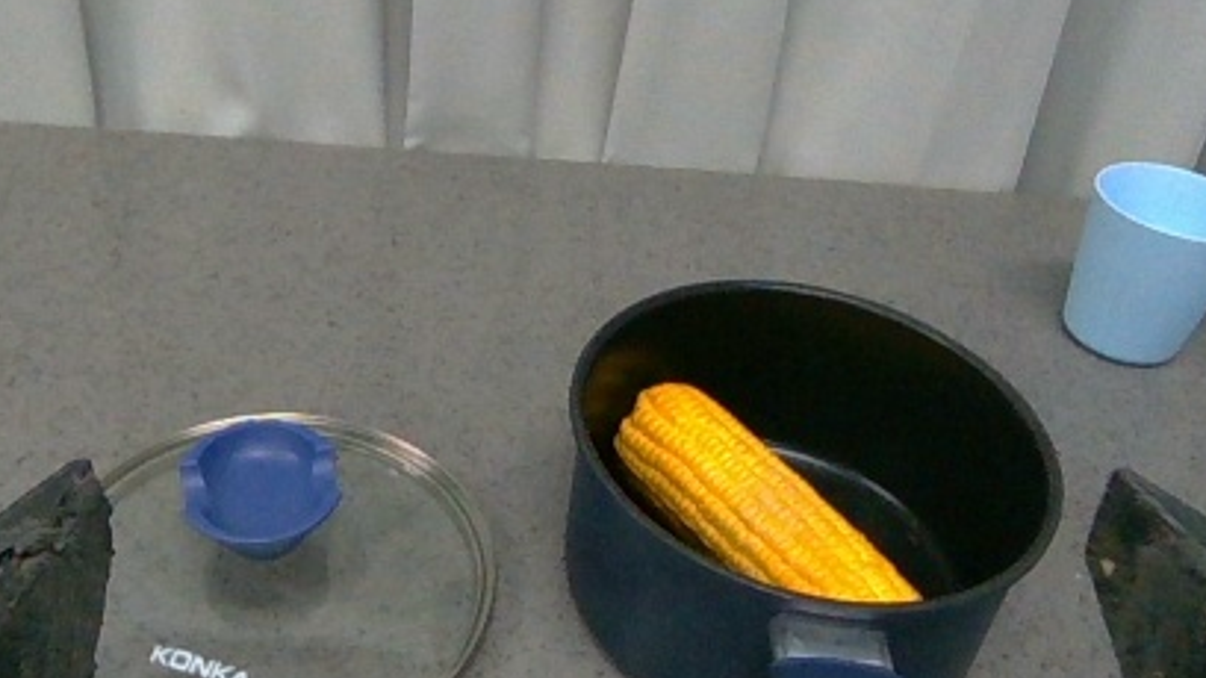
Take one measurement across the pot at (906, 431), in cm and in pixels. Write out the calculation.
Physical size ≈ 13.4 cm
Opposite edges: (574, 590), (973, 654)
Size in the image = √((973 − 574)² + (654 − 590)²) = 404 px
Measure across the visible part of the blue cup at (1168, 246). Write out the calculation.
Physical size ≈ 10.4 cm
Opposite edges: (1139, 363), (1188, 168)
Size in the image = √((1188 − 1139)² + (363 − 168)²) = 201 px
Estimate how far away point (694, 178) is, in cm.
73.4
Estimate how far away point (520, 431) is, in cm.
52.5
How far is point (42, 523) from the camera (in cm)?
8.7
